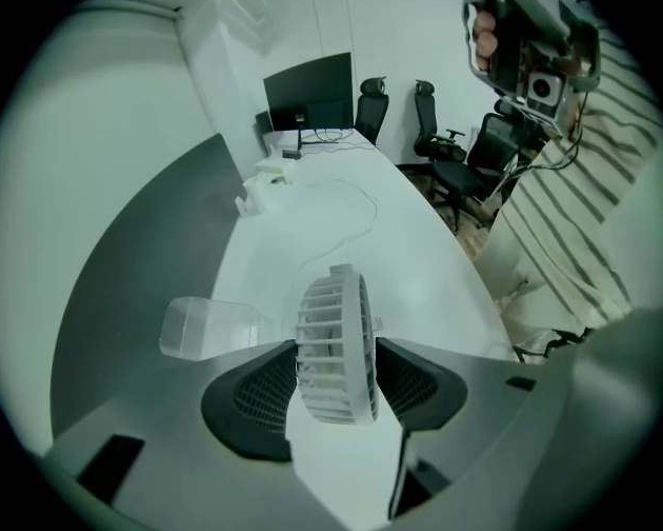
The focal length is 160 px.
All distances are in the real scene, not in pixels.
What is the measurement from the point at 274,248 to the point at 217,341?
236 millimetres

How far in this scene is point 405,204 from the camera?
40.5cm

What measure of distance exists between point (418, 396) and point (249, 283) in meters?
0.34

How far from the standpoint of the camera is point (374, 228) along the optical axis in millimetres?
368

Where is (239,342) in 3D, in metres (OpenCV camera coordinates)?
(-0.167, 0.141, 0.251)

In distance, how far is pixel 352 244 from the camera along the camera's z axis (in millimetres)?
347

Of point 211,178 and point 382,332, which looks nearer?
point 382,332

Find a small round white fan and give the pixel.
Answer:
(334, 347)

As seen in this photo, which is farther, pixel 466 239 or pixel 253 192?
pixel 466 239

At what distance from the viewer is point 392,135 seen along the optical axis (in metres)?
1.49

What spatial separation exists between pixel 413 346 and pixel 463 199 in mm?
1925

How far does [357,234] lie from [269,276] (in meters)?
0.22

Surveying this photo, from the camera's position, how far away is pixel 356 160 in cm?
59.9

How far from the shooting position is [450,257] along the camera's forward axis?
11.79 inches

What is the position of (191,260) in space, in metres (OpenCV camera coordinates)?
(-0.277, -0.008, 0.255)

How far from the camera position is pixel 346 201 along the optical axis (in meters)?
0.44

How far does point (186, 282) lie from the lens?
23.8 centimetres
